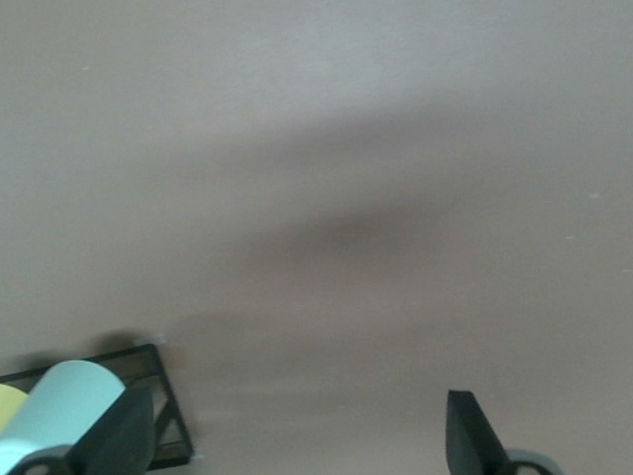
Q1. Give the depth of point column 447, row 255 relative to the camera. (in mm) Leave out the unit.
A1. 449

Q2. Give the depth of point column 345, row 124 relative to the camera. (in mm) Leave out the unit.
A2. 421

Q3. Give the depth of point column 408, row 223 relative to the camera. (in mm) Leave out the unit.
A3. 442

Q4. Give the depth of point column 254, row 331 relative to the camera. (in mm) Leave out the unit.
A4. 480

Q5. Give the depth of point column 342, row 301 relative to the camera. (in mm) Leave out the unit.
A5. 467

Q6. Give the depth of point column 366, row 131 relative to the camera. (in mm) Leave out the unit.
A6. 422

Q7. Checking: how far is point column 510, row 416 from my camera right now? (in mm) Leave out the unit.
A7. 493

